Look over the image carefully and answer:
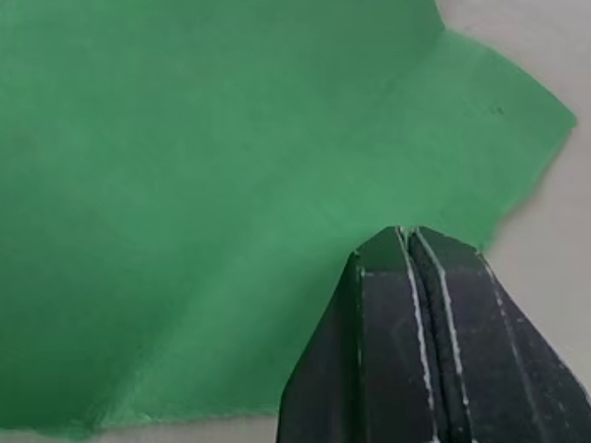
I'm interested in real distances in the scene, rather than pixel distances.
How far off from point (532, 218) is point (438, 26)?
4.6cm

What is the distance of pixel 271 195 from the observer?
0.331ft

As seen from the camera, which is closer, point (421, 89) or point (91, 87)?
point (91, 87)

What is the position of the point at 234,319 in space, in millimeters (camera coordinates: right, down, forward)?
(-8, 13, 92)

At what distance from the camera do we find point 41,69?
0.071m

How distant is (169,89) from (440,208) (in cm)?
5.0

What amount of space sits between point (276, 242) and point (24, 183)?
1.48 inches

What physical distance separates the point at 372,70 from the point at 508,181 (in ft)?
0.104

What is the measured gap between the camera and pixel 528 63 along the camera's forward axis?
0.140 metres

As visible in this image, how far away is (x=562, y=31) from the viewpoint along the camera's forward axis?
0.150m

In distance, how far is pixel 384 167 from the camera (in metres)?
0.112

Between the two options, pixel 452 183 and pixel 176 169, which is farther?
pixel 452 183

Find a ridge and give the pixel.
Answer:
(150, 89)

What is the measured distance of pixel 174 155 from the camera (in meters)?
0.087

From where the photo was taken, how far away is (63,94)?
0.074m

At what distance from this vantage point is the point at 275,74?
0.101 m

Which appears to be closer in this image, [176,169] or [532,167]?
[176,169]

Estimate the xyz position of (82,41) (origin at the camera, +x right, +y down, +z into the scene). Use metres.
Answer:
(-0.023, -0.020, 0.074)
